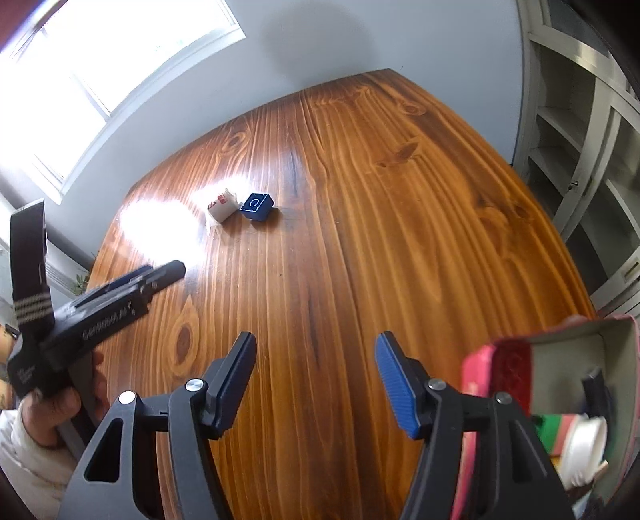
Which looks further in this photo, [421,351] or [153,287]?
[421,351]

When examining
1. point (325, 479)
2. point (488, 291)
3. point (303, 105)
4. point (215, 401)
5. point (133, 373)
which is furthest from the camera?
point (303, 105)

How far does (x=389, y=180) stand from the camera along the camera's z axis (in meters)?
0.277

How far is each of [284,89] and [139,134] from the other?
1.828ft

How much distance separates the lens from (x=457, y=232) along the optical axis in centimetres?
21.6

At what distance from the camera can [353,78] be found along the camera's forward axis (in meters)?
0.498

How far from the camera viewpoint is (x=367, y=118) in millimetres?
365

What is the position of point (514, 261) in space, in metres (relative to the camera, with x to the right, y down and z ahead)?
(0.192, -0.012, 0.181)

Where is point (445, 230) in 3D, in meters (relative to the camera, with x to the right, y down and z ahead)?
(0.131, -0.044, 0.223)

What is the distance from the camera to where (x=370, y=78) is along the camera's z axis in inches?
18.59

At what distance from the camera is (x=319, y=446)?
168 millimetres

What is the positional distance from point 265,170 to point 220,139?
29.8 cm

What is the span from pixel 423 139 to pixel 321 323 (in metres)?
0.294

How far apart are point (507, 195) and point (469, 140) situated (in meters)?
0.118

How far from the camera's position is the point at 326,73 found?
1.777 ft

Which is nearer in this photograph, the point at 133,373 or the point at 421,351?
the point at 421,351

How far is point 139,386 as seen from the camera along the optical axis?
0.850ft
